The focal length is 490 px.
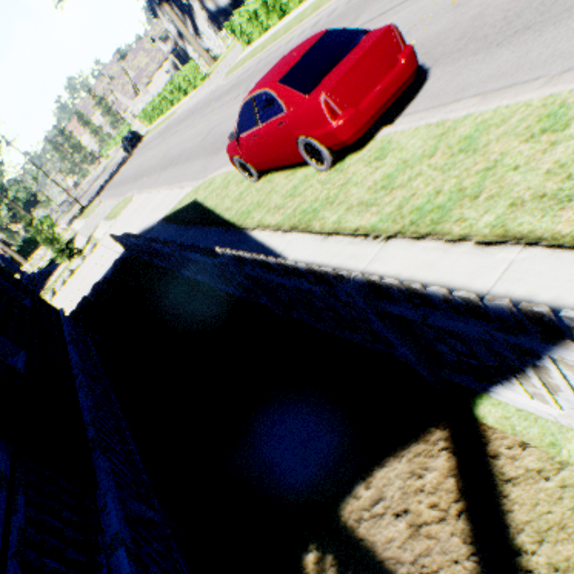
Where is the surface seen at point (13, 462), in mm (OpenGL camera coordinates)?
(-2418, -1542, -3956)

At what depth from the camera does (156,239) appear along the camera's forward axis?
899 cm

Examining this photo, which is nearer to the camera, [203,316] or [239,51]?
[203,316]

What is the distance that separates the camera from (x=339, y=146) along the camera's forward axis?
8114 mm

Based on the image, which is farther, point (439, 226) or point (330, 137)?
point (330, 137)

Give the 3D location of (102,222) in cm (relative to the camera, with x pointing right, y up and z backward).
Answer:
(-1138, 382, -3000)

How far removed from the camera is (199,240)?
38.0ft

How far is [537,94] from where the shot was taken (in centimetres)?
588

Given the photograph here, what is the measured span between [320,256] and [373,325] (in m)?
2.80

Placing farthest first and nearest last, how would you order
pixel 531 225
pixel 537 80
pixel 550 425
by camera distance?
pixel 537 80
pixel 531 225
pixel 550 425

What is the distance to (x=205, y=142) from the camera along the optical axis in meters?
21.3

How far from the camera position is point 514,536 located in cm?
284

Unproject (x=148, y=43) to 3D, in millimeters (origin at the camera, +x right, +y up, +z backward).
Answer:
(-21947, 37010, -80800)

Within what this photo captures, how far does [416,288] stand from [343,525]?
198 centimetres

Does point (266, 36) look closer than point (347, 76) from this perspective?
No

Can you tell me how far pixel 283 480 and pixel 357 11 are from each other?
15672 mm

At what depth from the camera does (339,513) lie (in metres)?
3.74

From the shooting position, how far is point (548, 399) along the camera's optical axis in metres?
2.94

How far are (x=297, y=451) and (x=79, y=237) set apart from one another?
1397 inches

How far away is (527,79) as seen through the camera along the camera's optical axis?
21.4 ft

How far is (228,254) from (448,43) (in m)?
6.00

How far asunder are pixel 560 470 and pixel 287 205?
6746mm

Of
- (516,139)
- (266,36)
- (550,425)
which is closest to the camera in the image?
(550,425)
